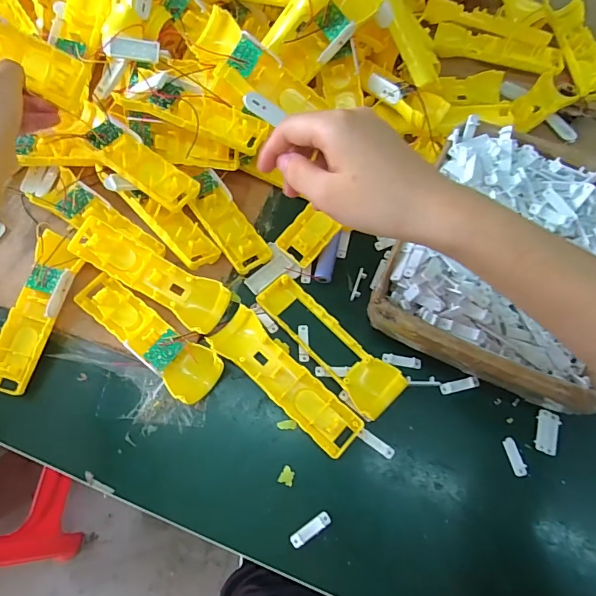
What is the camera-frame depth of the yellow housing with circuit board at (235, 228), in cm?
44.6
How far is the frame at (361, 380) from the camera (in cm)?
39.9
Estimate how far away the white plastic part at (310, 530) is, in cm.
35.5
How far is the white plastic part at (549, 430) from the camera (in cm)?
37.6
